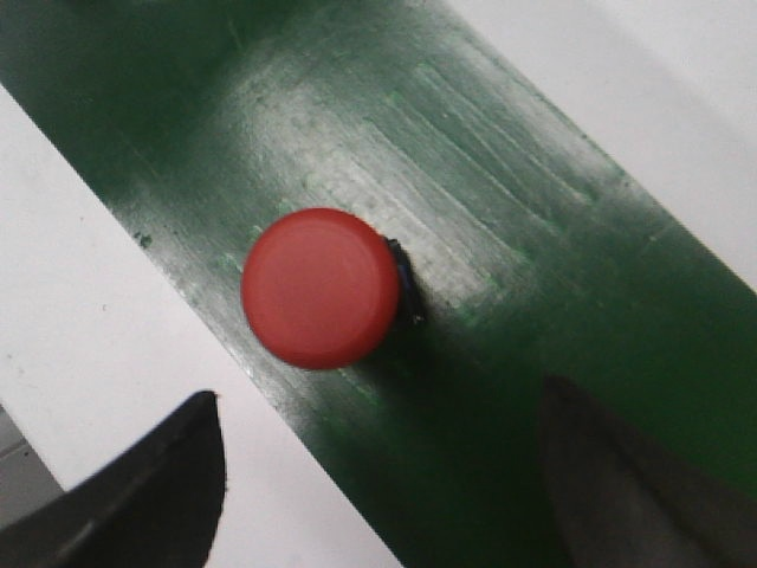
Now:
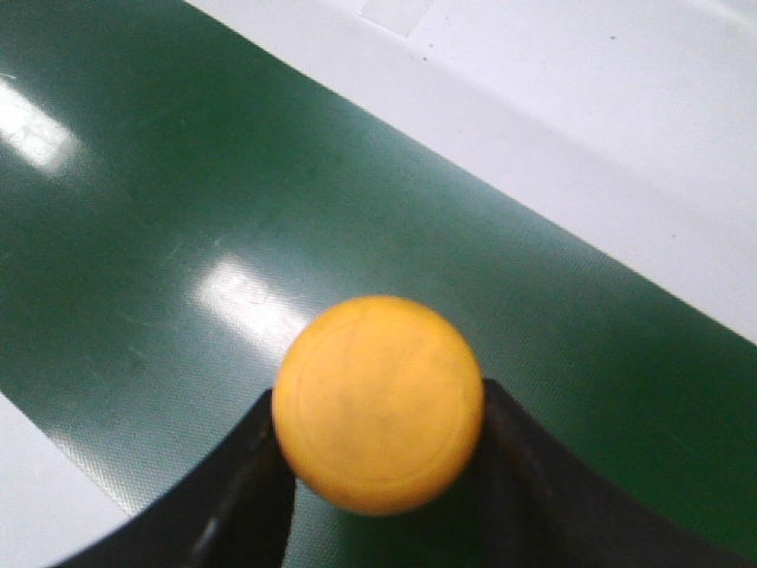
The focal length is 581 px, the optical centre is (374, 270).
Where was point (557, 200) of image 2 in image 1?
[682, 172]
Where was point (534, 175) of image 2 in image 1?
[665, 142]
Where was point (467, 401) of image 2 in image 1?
moved
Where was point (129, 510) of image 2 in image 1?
[269, 406]
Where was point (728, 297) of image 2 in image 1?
out of view
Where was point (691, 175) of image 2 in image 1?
out of view
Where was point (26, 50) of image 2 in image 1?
out of view
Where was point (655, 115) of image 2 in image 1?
out of view
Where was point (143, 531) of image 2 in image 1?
on the gripper
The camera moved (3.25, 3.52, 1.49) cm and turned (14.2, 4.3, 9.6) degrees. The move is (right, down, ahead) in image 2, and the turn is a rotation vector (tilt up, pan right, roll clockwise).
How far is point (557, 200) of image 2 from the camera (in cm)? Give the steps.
Same point in image 1: (682, 172)
Lens distortion: small
Corrected for the turn = (682, 172) rotated by (-14.2, -4.3, -9.6) degrees = (615, 274)
Parallax in y = 274 - 200 = 74 px
Pixels from centre = 274 - 270 = 4 px
Depth = (focal length · move down - pixels from centre · move ahead) / parallax = (581 · 3.52 - 4 · 1.49) / 74 = (2045.12 - 5.96) / 74 = 2039.16 / 74 = 27.6 cm
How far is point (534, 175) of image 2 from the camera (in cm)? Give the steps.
Same point in image 1: (665, 142)
Lens distortion: small
Corrected for the turn = (665, 142) rotated by (-14.2, -4.3, -9.6) degrees = (592, 249)
Parallax in y = 249 - 175 = 74 px
Pixels from centre = 249 - 270 = -21 px
Depth = (focal length · move down - pixels from centre · move ahead) / parallax = (581 · 3.52 - (-21) · 1.49) / 74 = (2045.12 - (-31.29)) / 74 = 2076.41 / 74 = 28.1 cm
